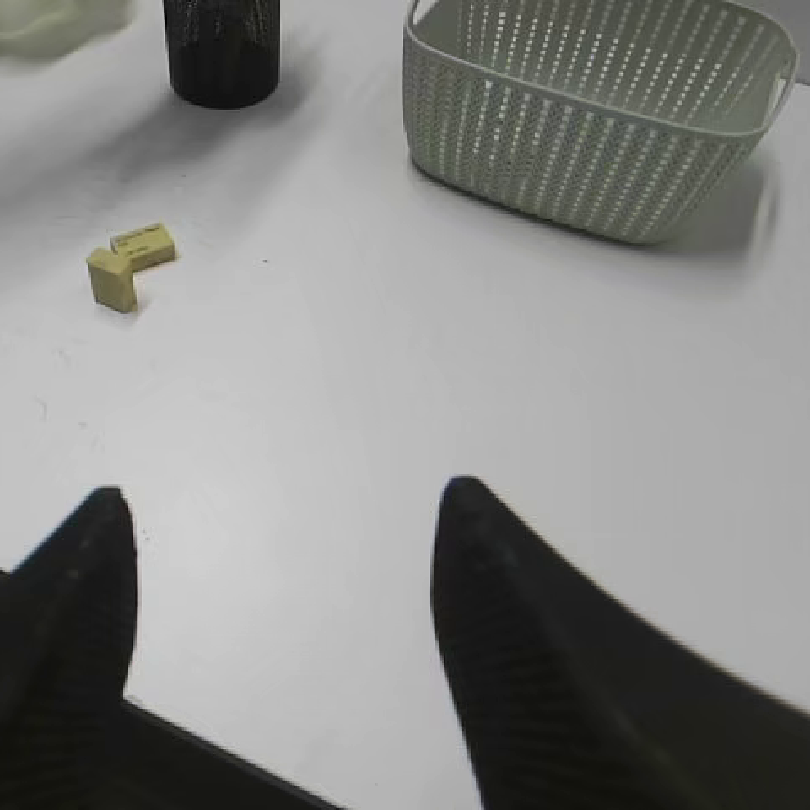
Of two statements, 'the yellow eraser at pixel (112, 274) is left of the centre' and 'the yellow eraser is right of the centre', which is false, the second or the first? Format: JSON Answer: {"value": "the second"}
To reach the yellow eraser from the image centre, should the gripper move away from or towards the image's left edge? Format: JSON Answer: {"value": "towards"}
